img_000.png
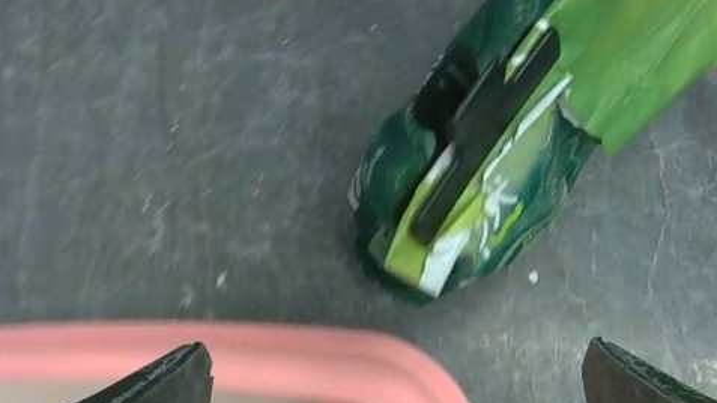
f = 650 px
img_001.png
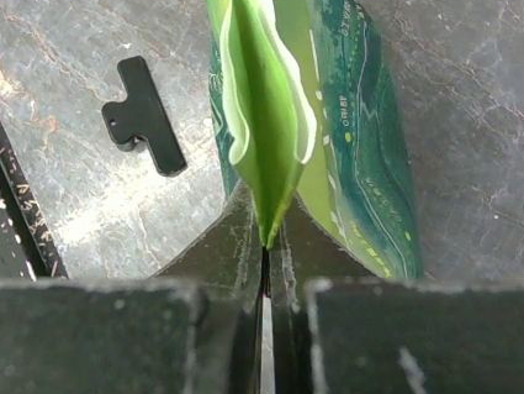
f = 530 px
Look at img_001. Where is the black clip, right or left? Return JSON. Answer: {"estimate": "left"}
